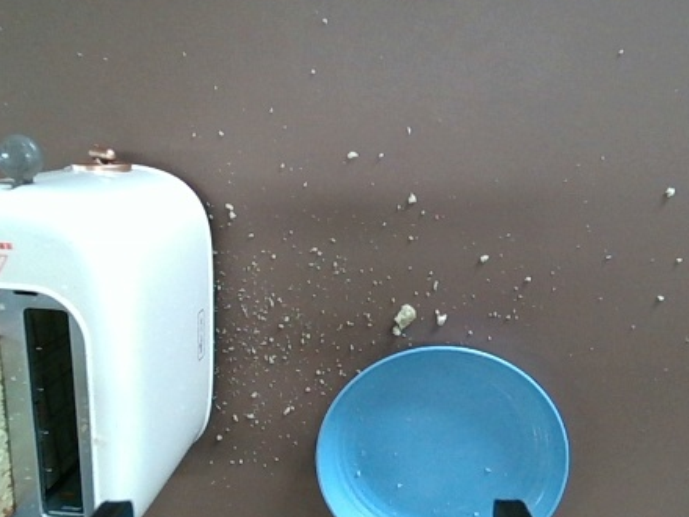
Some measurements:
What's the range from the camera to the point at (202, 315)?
44.4 centimeters
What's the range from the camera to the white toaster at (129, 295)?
32.9 centimeters
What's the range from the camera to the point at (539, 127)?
43.3 centimeters
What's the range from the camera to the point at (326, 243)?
46.4 centimeters
